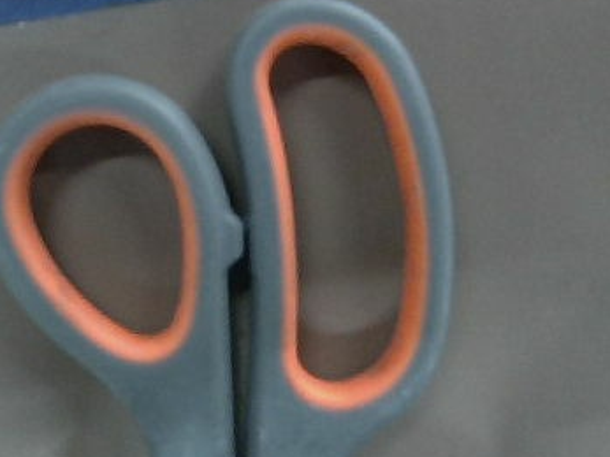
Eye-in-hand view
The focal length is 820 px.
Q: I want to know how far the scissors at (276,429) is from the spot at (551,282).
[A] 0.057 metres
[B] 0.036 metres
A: [A]
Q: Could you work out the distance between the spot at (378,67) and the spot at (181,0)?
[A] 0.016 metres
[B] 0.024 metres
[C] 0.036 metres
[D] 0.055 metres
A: [C]
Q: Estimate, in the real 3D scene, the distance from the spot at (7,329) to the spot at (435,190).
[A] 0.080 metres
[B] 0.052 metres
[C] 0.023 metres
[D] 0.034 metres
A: [A]
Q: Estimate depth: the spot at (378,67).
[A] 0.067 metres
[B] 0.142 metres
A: [B]
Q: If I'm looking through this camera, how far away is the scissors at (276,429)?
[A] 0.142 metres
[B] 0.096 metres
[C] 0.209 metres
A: [A]
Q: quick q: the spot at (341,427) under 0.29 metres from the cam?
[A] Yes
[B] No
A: [A]
